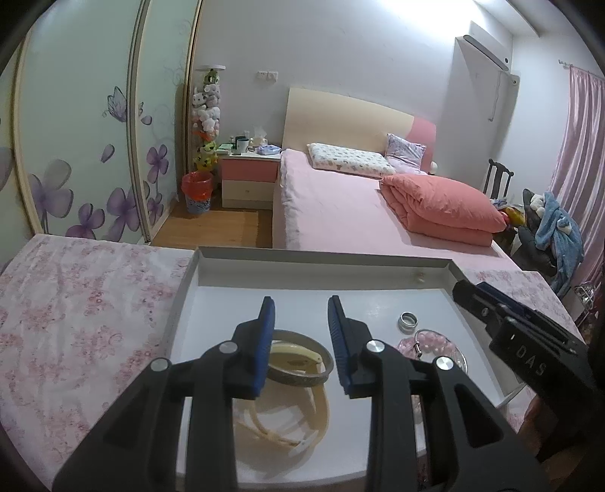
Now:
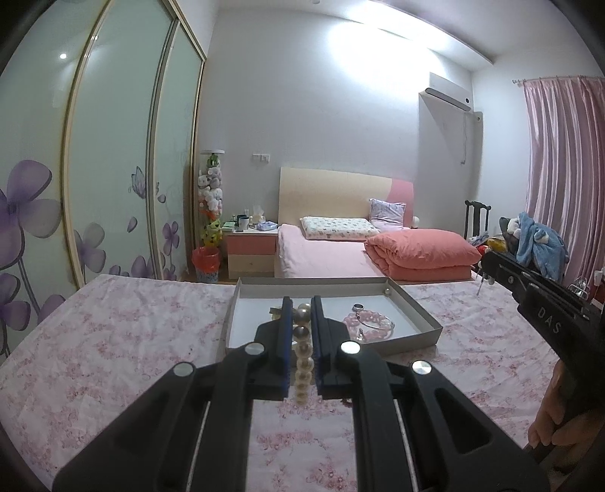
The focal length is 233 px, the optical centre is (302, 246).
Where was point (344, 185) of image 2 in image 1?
[360, 114]
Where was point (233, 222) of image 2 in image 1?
[230, 144]
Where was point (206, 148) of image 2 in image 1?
[204, 64]
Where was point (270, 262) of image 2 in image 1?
[270, 191]
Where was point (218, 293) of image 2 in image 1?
[166, 268]
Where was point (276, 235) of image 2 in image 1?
[278, 161]
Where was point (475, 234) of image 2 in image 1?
[494, 196]
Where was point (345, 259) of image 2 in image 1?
[356, 198]
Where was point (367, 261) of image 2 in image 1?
[382, 203]
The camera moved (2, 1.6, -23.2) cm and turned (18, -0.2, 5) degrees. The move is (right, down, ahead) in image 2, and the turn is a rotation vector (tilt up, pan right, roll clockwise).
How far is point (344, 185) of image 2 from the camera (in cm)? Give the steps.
Same point in image 1: (360, 114)
Lens distortion: too large to triangulate
Depth by eye ≈ 223.6 cm
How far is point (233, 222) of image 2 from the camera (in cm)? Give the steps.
Same point in image 1: (230, 144)
Lens distortion: too large to triangulate
Depth by eye ≈ 211.8 cm
